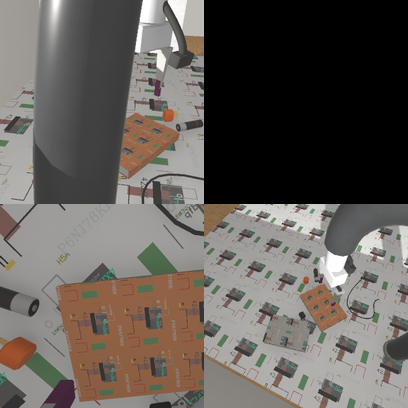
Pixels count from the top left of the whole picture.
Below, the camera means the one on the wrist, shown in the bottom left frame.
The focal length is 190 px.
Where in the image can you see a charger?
(13, 351)

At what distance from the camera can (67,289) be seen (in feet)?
0.67

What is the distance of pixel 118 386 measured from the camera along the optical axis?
217 millimetres

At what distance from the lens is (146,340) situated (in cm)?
19.9

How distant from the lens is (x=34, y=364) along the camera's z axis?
256 millimetres

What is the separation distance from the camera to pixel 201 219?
7.13 inches

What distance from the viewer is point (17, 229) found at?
0.23 m

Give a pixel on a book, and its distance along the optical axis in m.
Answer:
(158,332), 0.194 m

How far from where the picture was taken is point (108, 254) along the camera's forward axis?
8.25 inches

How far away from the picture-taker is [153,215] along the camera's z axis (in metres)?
0.19
